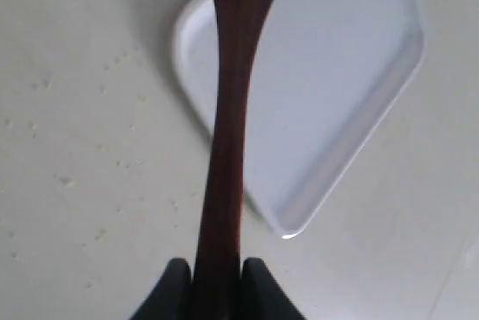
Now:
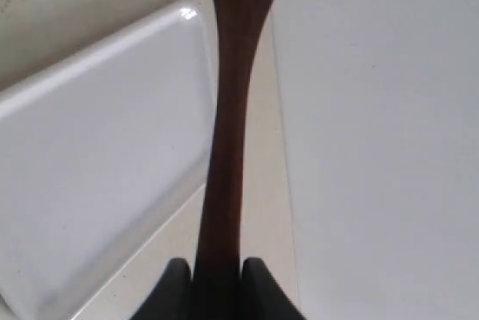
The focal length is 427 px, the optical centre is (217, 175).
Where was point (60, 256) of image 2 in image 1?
[288, 157]
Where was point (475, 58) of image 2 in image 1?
out of view
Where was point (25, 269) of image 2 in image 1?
[262, 168]
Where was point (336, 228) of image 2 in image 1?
out of view
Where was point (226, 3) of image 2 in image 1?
moved
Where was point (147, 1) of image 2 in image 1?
out of view
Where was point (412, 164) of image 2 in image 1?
out of view
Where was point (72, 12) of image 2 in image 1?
out of view
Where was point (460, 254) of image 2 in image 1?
out of view
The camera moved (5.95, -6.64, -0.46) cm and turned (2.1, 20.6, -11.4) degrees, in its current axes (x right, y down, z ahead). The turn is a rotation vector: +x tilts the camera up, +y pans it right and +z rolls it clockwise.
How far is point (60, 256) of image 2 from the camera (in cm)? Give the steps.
In image 1: (288, 157)
Lens distortion: small
With the camera's turn undone = (288, 157) rotated by (-2.1, -20.6, 11.4) degrees = (134, 172)
Disparity in y = 172 - 256 = -84 px
Pixels from centre = 172 - 175 = -3 px
Depth = (focal length * move down - pixels from centre * move ahead) / disparity = (427 * (-6.64) - (-3) * (-0.46)) / (-84) = (-2835.28 - 1.38) / (-84) = -2836.66 / (-84) = 33.8 cm
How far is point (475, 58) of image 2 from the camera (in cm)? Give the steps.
In image 1: out of view, so can't triangulate
Estimated depth ~ 41.3 cm
